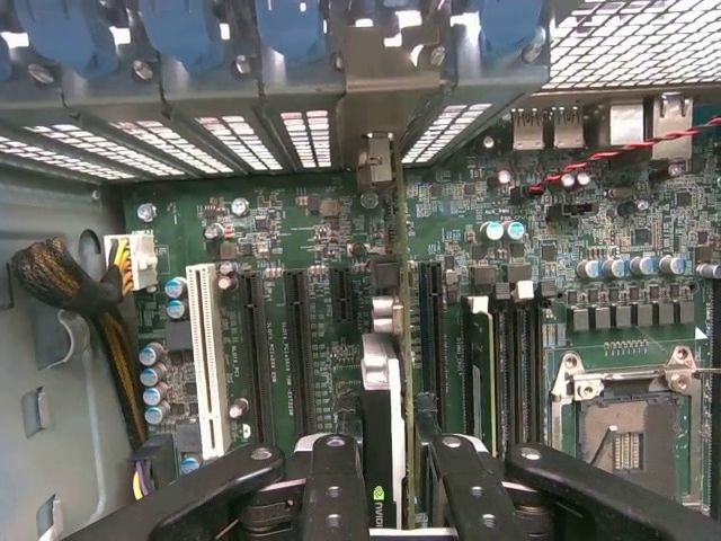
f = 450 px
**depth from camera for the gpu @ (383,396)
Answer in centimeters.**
approximately 13.4cm

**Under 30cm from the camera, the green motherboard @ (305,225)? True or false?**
true

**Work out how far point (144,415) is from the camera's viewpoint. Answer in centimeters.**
approximately 20.1cm

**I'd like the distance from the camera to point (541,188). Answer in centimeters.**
approximately 18.7cm

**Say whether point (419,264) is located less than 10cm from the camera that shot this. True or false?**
false

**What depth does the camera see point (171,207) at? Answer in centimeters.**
approximately 19.9cm

